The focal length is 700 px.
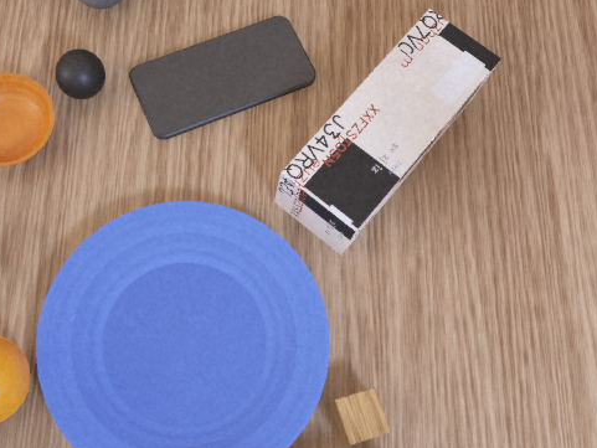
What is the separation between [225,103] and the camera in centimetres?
61.2

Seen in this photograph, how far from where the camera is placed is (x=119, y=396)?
0.526 m

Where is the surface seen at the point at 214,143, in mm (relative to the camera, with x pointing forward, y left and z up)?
(607, 74, 71)

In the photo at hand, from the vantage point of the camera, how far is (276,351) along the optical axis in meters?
0.548

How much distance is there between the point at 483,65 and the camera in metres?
0.584

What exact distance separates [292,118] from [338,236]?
12.8cm

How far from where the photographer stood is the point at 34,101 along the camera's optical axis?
58.9cm

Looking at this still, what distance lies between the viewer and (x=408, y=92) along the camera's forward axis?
22.39 inches

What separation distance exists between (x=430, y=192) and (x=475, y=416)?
7.40 inches

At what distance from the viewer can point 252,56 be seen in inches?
24.79

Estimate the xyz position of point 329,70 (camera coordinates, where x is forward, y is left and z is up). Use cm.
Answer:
(64.3, -2.8, 14.0)

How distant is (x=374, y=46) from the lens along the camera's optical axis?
2.153ft

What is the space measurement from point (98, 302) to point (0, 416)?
11.2 centimetres
